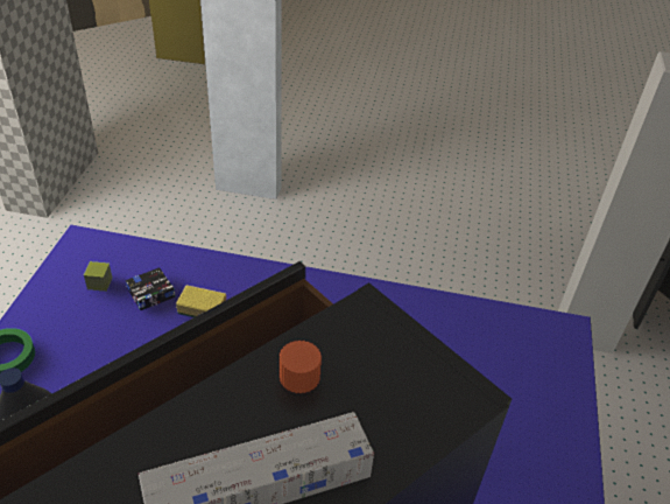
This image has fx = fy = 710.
The real-world distance between the spot at column 611, row 350 and the spot at column 651, row 316 is approximately 0.27 metres.
Comparing the sponge near column 198, row 301 and the box near column 254, row 476, the smaller distance from the camera belongs to the box.
The distance of the cap near column 300, row 366 from the box near column 254, row 476 is about 0.13 metres.
